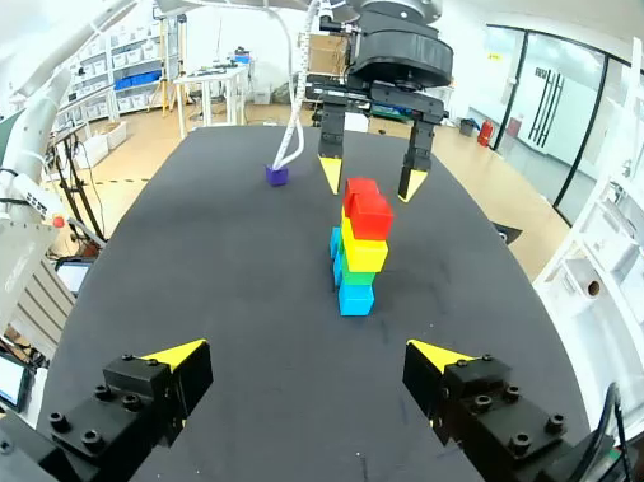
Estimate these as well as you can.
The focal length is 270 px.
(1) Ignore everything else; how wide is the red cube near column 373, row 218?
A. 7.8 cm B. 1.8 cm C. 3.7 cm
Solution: C
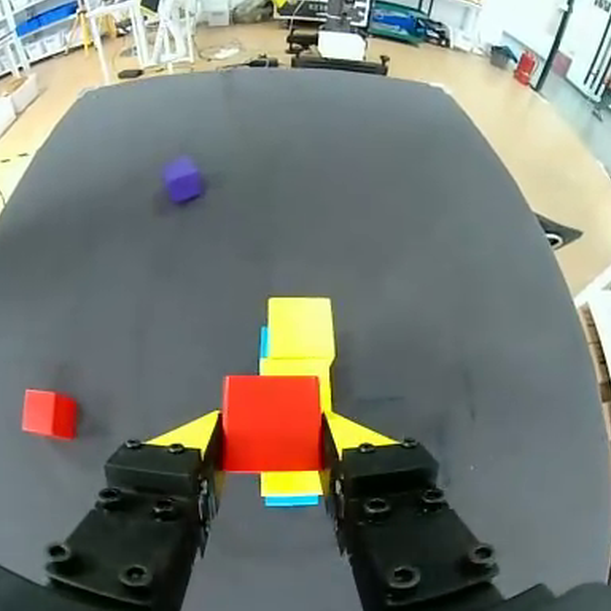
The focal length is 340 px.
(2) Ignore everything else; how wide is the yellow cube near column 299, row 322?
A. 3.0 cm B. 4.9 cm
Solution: A
